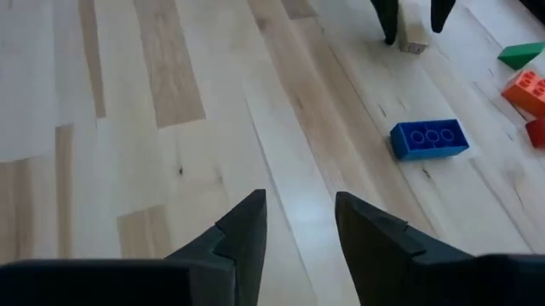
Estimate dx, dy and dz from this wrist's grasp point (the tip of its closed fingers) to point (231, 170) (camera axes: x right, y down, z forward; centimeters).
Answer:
(-5.2, -0.4, 14.2)

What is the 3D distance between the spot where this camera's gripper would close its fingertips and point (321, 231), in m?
0.14

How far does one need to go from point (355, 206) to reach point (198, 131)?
0.676ft

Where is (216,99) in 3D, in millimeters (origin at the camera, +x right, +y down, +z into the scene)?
(-62, -56, 282)

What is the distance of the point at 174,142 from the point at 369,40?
0.859ft

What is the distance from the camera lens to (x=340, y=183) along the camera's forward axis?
0.26 meters

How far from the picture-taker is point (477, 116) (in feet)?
1.01

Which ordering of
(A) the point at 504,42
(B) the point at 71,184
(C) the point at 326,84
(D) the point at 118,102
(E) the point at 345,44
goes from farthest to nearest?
(A) the point at 504,42, (E) the point at 345,44, (C) the point at 326,84, (D) the point at 118,102, (B) the point at 71,184

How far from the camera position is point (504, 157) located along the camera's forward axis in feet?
0.94

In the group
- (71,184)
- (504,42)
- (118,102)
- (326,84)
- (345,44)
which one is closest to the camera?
(71,184)

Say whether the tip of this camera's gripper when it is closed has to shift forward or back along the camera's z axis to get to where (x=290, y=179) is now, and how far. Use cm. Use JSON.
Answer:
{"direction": "forward", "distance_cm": 14.4}

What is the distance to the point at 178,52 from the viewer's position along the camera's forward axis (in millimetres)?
305

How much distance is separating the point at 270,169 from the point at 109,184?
0.14m

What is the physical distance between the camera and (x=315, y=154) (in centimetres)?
26.7

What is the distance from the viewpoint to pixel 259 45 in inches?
12.61

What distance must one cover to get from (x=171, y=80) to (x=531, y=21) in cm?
49.8

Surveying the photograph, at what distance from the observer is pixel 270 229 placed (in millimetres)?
232

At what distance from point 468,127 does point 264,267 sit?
0.26m

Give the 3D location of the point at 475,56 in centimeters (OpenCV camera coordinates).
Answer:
(25.4, -12.5, 35.0)

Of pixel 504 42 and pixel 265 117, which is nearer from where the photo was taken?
pixel 265 117

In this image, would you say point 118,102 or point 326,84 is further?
point 326,84

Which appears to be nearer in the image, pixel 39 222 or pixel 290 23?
pixel 39 222

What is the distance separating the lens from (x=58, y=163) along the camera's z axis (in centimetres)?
23.8

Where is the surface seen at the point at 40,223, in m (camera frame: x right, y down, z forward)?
(-0.187, 0.055, 0.216)

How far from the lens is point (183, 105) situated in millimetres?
275

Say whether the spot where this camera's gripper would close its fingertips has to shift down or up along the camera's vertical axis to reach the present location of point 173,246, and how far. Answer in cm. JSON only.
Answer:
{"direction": "down", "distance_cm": 5.5}

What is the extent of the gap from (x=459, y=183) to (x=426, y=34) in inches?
8.17
